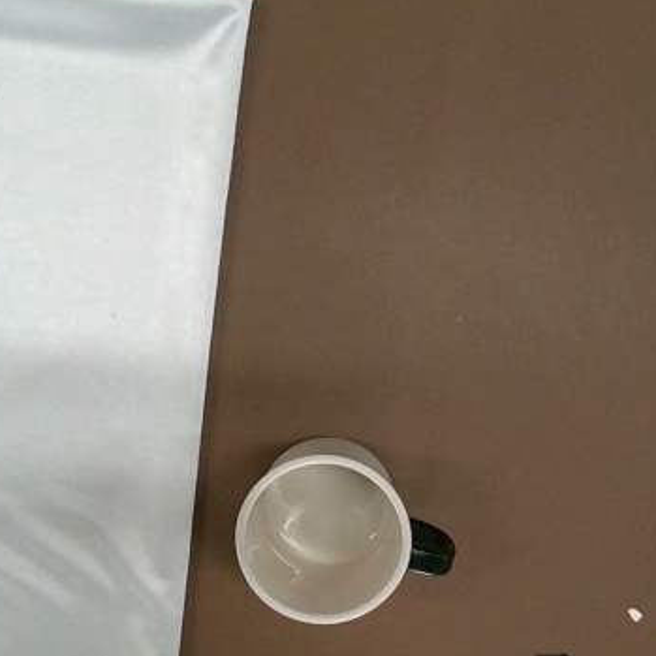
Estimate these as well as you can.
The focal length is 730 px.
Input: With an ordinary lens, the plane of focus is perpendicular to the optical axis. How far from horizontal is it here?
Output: 2°.
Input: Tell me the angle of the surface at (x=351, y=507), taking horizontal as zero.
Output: 2°.
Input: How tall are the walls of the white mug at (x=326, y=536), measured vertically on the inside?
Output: 0.086 m.
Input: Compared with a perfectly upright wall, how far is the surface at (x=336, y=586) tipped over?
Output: 0°.
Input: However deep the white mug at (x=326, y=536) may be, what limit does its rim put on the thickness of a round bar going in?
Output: 0.088 m.
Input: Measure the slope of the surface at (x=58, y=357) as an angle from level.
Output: 0°.
